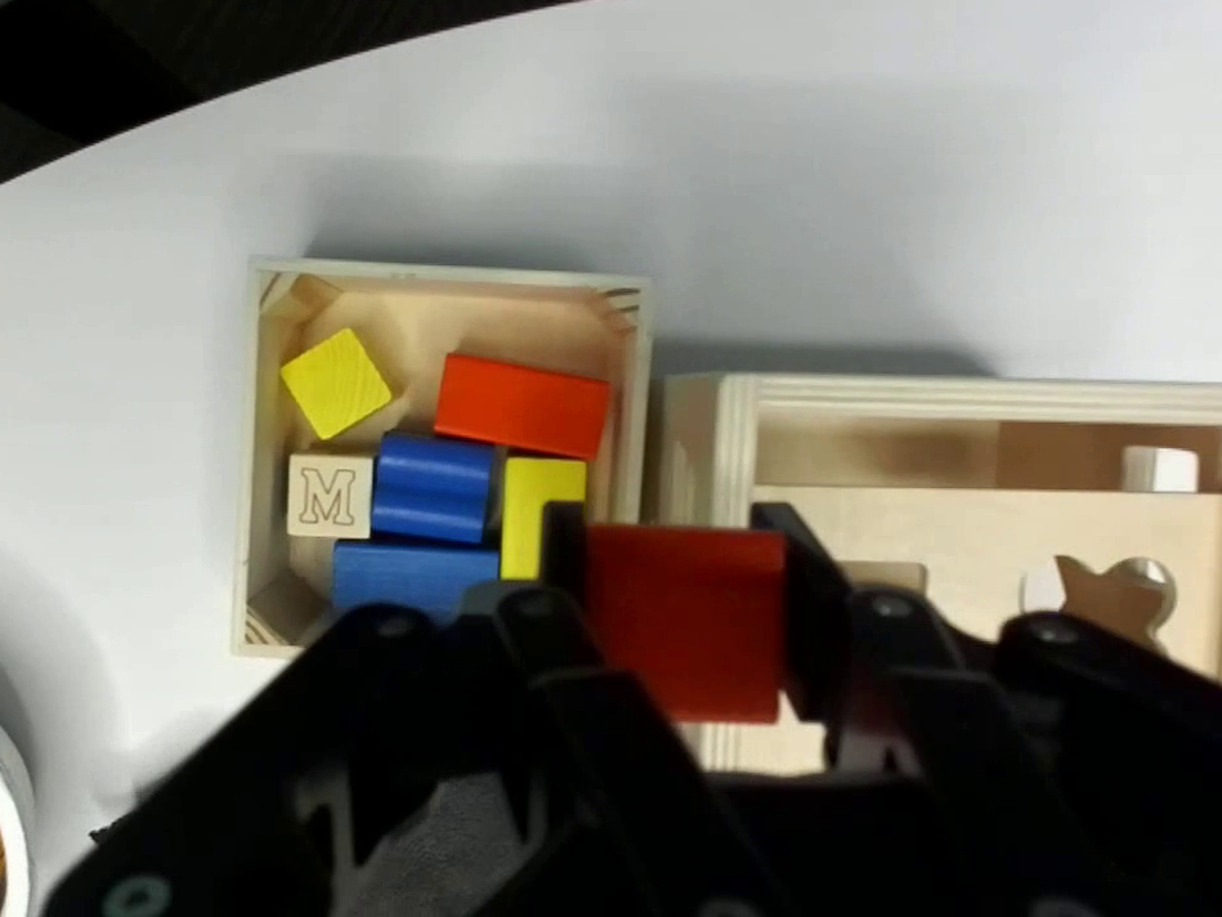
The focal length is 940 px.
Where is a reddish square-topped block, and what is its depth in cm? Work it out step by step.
Position in the image: (684, 584)
Endpoints: (684, 528), (684, 721)
Apparent size = 721 - 528 = 193 px
Physical size ≈ 3.0 cm
Distance = focal length · physical size / apparent size = 940 · 3.0 / 193 = 14.6 cm
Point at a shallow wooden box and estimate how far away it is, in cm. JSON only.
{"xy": [564, 322], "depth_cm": 36.0}
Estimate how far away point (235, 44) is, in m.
1.072
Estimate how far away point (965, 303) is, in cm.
36.1
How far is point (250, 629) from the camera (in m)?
0.314
